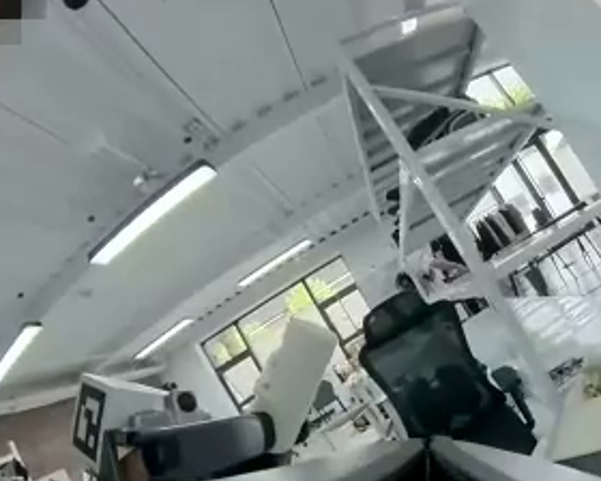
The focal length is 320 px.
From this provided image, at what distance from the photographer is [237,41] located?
6.785ft

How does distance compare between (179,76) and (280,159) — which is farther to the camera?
(280,159)

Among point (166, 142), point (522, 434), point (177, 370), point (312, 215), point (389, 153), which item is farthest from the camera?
point (177, 370)

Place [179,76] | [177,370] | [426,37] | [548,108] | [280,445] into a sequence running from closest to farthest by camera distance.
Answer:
[280,445]
[548,108]
[426,37]
[179,76]
[177,370]

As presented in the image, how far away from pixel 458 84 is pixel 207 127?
191.8 cm

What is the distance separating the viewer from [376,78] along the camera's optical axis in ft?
3.960

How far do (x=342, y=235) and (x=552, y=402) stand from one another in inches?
176.20

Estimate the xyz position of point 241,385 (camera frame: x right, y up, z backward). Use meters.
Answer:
(-1.021, -2.200, -5.024)

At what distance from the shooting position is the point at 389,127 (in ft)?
3.000

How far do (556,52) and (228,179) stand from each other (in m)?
3.040

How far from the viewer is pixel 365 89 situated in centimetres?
96.0

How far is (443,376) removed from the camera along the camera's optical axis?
1.269 meters

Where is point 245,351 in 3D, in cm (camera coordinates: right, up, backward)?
(-90.3, -166.7, -509.2)

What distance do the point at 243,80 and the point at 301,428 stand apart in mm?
2558

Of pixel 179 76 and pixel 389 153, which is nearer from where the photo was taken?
pixel 389 153

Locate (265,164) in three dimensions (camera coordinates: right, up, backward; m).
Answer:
(-0.366, 0.752, -3.399)

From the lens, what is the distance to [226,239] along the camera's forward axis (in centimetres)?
437.6

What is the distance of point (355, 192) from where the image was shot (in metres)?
4.365

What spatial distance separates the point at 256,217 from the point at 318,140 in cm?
134.3

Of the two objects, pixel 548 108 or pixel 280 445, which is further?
pixel 548 108

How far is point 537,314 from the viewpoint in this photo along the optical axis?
1.424 m

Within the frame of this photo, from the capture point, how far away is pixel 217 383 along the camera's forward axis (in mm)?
5183

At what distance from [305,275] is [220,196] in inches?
78.56
